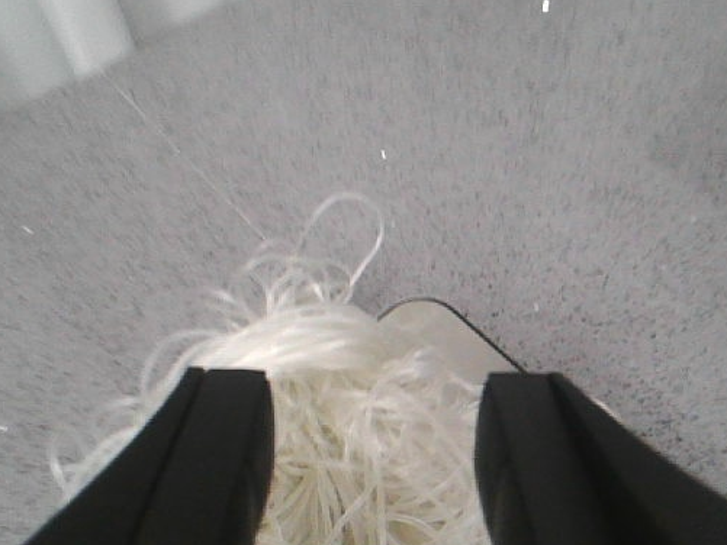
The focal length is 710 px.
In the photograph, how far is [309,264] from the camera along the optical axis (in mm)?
387

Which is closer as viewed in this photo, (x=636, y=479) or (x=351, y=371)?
(x=636, y=479)

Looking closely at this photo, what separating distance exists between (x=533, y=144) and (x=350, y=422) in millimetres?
254

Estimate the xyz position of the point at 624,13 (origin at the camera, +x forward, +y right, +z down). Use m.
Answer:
(0.497, 0.184, -0.183)

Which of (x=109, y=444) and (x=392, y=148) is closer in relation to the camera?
(x=109, y=444)

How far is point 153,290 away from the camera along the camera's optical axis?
15.06 inches

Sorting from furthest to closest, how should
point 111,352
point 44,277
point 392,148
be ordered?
point 392,148 > point 44,277 > point 111,352

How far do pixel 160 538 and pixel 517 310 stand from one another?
30.1 centimetres

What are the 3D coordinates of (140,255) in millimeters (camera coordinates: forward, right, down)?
(396, -123, -9)

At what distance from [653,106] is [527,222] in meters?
0.128

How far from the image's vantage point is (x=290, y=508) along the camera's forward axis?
225mm

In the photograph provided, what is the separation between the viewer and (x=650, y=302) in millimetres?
360

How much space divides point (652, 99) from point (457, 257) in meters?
0.178

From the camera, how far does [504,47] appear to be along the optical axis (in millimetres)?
484

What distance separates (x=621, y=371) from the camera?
0.339 m

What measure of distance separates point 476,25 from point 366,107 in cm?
11.3

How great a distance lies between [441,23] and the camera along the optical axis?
502 mm

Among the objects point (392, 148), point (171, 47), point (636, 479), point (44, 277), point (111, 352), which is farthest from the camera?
point (171, 47)

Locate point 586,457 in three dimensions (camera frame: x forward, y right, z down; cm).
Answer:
(9.2, 2.9, 2.4)

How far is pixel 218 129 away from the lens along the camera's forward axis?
45.2cm

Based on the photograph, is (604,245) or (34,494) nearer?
(34,494)

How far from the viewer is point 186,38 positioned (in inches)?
20.00
